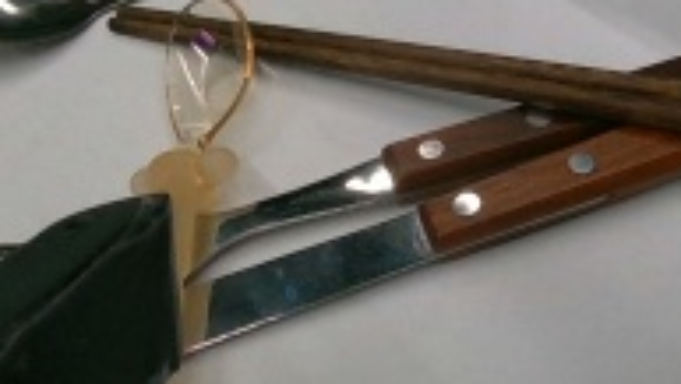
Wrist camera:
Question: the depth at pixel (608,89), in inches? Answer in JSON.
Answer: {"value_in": 6.4}

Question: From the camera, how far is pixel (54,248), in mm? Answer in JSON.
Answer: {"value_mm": 76}

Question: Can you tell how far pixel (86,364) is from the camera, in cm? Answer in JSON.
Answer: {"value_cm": 7.3}

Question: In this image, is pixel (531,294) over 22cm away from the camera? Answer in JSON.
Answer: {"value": false}

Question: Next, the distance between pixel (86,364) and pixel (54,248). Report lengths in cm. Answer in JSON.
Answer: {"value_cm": 1.1}

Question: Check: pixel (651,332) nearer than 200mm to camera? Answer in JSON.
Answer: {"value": true}

